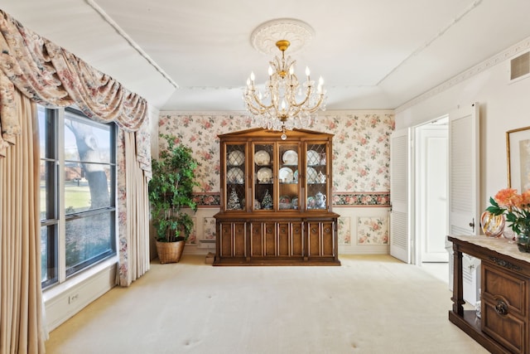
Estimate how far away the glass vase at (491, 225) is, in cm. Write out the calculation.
Edge pixels: (487, 211), (487, 236)
Physical size ≈ 21.6 cm
Size in the image = 236 - 211 = 25 px
Focal length ≈ 280 px
Distance = focal length × physical size / size in the image = 280 × 21.6 / 25 = 241.9 cm
